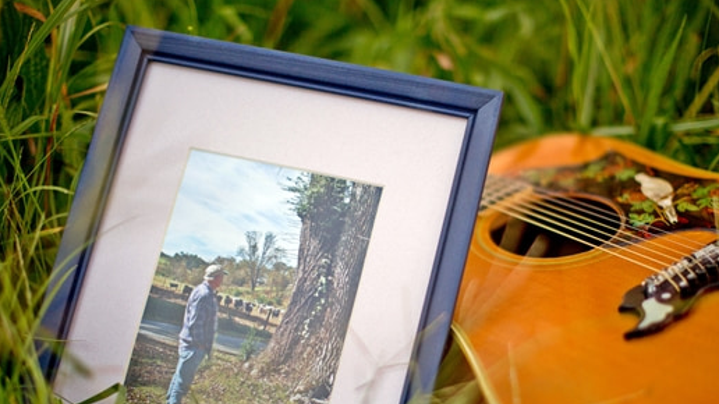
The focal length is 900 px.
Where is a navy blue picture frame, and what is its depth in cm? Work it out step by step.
Position in the image: (300, 78)
Endpoints: (87, 166), (484, 170)
Size in the image = √((484 − 87)² + (170 − 166)²) = 397 px
True size ≈ 26.9 cm
Depth = focal length × true size / size in the image = 900 × 26.9 / 397 = 61.0 cm
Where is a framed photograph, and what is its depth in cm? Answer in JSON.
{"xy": [262, 266], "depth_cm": 59.8}
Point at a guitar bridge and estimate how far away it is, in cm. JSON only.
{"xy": [697, 279], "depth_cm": 57.6}
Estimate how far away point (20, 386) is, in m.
0.559
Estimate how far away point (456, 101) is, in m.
0.597
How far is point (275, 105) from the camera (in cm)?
62.2
